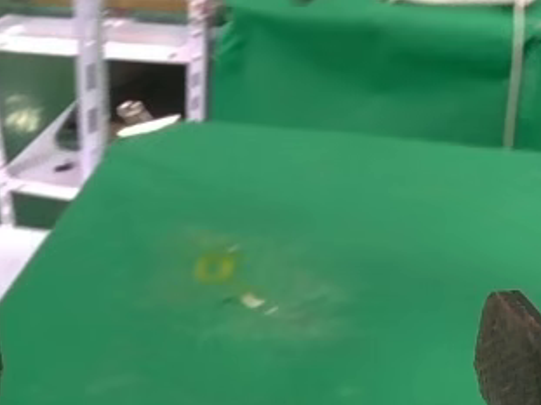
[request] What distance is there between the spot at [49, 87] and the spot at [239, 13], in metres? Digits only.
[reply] 1.804
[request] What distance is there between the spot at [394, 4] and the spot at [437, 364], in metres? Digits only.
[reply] 1.001
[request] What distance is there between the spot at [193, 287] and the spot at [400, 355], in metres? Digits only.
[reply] 0.179
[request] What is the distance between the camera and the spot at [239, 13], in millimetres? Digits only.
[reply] 1395
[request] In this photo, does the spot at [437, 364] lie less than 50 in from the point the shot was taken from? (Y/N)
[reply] Y
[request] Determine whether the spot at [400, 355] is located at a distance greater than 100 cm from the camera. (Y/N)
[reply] N
